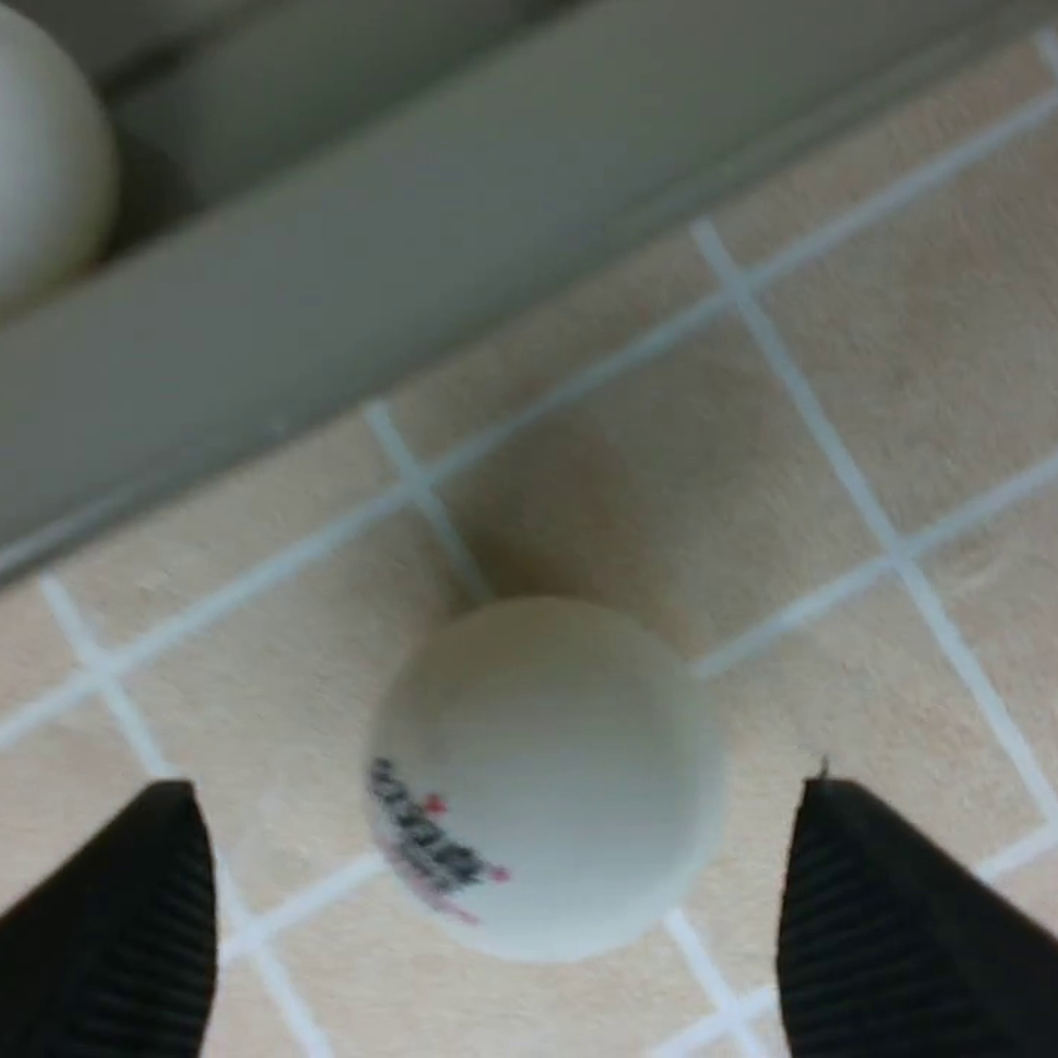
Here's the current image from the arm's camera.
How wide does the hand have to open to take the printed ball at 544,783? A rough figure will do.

around 4 centimetres

